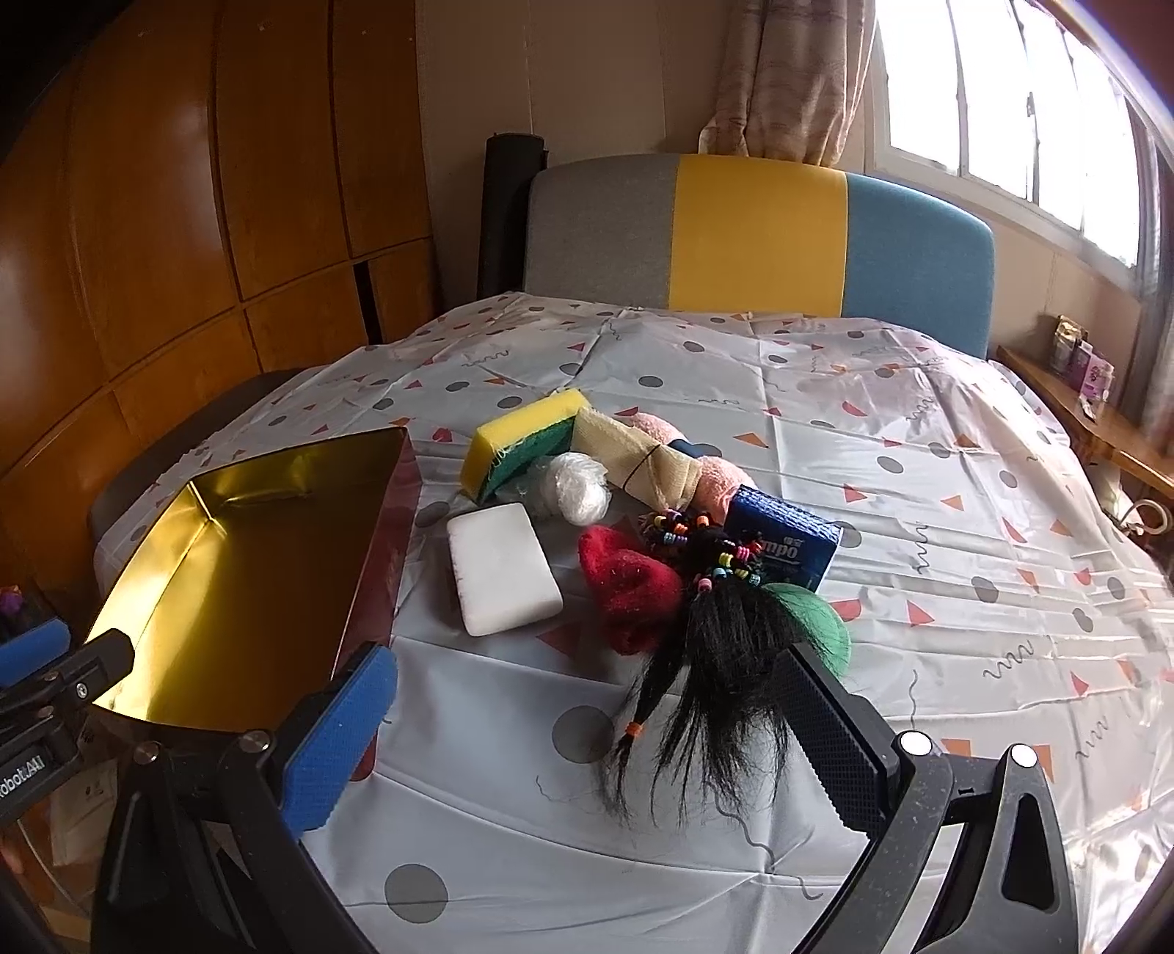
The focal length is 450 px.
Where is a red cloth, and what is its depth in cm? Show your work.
Position in the image: (637, 591)
Endpoints: (595, 598), (674, 570)
Size in pixels = sqrt((674 - 595)^2 + (598 - 570)^2) = 84 px
Actual size ≈ 4.6 cm
Distance from the camera = focal length * actual size / size in pixels = 450 * 4.6 / 84 = 24.6 cm
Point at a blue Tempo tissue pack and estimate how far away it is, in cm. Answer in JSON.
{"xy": [800, 541], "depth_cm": 24.3}
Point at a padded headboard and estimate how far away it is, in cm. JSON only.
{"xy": [690, 233], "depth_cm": 81.3}
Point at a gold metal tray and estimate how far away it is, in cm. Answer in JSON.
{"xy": [271, 564], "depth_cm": 30.6}
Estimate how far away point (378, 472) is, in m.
0.38
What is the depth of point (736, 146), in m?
0.77
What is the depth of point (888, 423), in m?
0.44
